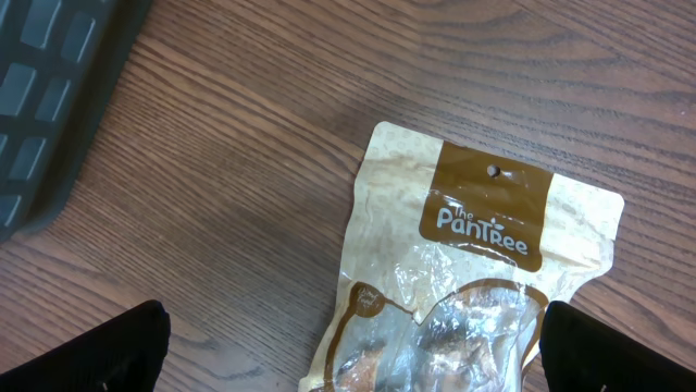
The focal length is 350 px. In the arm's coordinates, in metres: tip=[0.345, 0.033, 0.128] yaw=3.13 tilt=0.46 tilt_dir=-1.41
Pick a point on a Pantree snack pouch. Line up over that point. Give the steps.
Pantree snack pouch: pixel (482, 234)
Going straight down, the gripper lands at: (363, 252)
Error right in the picture ≈ 0.068 m
Error up in the picture ≈ 0.013 m
Picture right, in the arm's axes = (cos(yaw), sin(yaw)) = (cos(3.13), sin(3.13)) = (-1.000, 0.012)
Picture up, in the arm's axes = (-sin(yaw), cos(yaw)) = (-0.012, -1.000)
Move = error right * picture right + error up * picture up = 0.068 * (-1.000, 0.012) + 0.013 * (-0.012, -1.000) = (-0.068, -0.012) m
New position = tip + move = (0.345, 0.033) + (-0.068, -0.012) = (0.277, 0.021) m
Length of the move = sqrt((-0.068)^2 + (-0.012)^2) = 0.069 m
Already lined up (within 0.02 m)? 0.069 >= 0.02, so no
